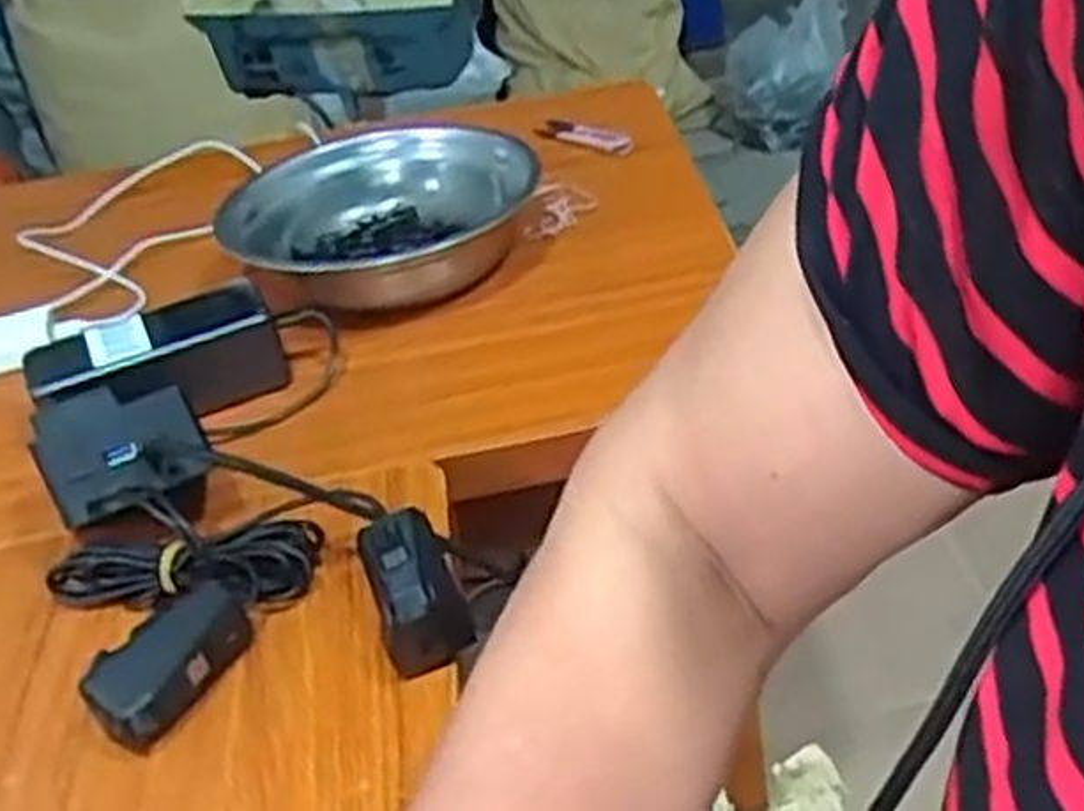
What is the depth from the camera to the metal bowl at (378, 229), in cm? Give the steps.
Edges: (213, 220), (521, 214)
Physical span parallel to the image plane: about 19.6 cm
Span in pixels = sqrt((521 - 213)^2 + (220 - 214)^2) = 308 px
Focal length: about 1240 px
Depth = focal length * physical span / span in pixels = 1240 * 19.6 / 308 = 78.9 cm
